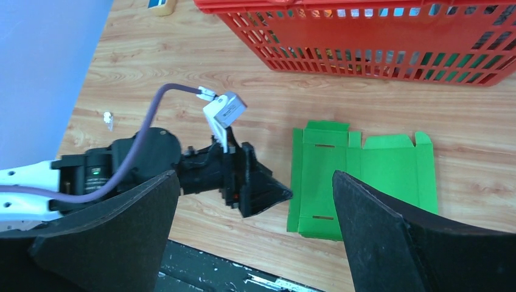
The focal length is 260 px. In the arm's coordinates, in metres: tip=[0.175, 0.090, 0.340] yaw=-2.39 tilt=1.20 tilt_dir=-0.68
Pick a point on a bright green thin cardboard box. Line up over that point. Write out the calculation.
Bright green thin cardboard box: pixel (391, 163)
Where the gripper would land: (320, 206)
Gap right in the image ≈ 0.117 m
Gap up in the image ≈ 0.065 m
Image right, in the arm's axes = (cos(yaw), sin(yaw)) = (cos(-2.39), sin(-2.39)) = (-0.731, -0.683)
Image up, in the arm's axes = (-sin(yaw), cos(yaw)) = (0.683, -0.731)
Move = gap right × image right + gap up × image up = 0.117 × (-0.731, -0.683) + 0.065 × (0.683, -0.731) = (-0.041, -0.127) m
Goal = tip + move = (0.175, 0.090) + (-0.041, -0.127) = (0.134, -0.037) m
Length of the move = √((-0.041)² + (-0.127)²) = 0.133 m
Lined up already (within 0.02 m)? 0.133 ≥ 0.02, so no
